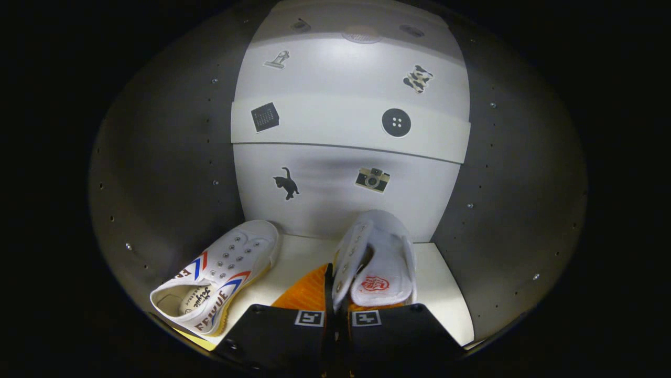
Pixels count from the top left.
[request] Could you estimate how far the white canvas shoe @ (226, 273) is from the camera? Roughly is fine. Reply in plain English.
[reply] From where the picture was taken, the white canvas shoe @ (226, 273) is about 13 centimetres away.
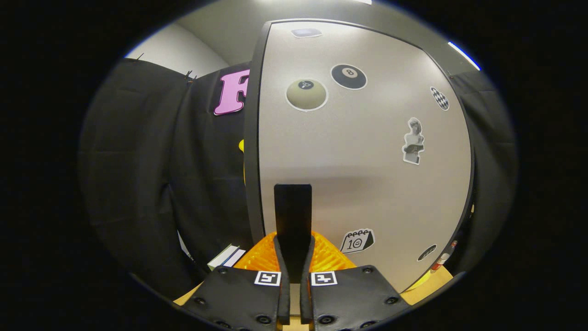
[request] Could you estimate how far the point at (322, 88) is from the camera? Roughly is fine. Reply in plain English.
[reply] From where the picture was taken, the point at (322, 88) is about 14 centimetres away.
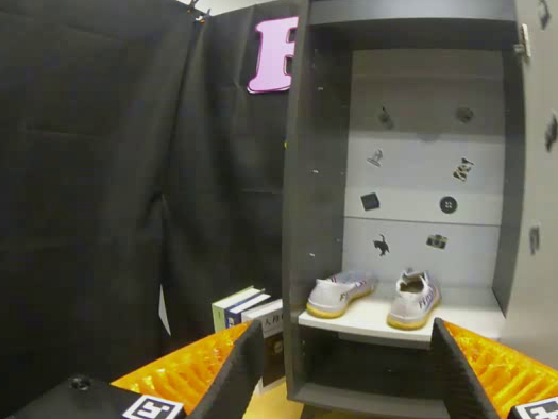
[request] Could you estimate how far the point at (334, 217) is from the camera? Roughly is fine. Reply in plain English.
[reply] From where the picture was taken, the point at (334, 217) is about 71 centimetres away.
